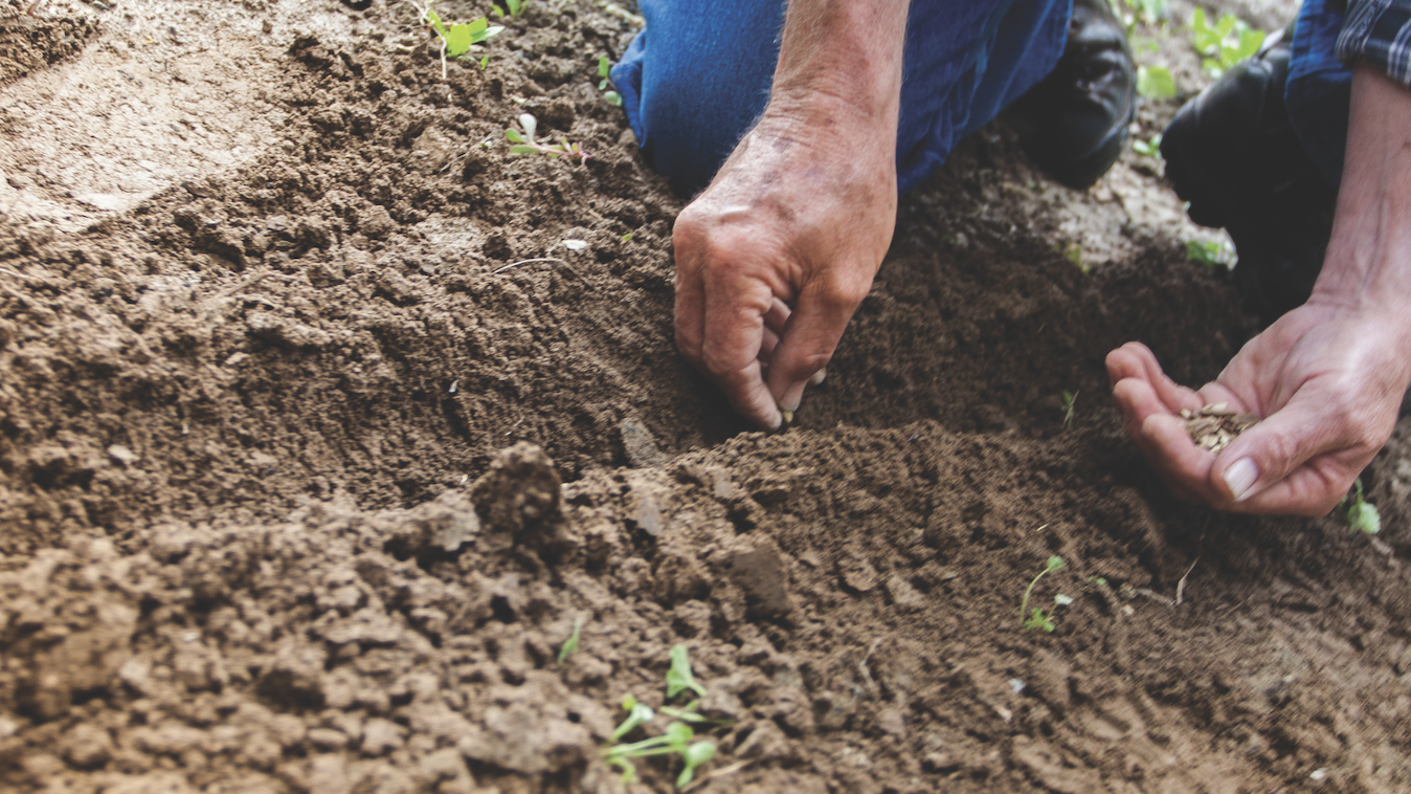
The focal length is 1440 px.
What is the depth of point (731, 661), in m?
0.477
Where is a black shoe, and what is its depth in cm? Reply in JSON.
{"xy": [1259, 186], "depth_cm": 76.8}
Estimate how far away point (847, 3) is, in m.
0.567
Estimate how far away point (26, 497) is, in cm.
47.1
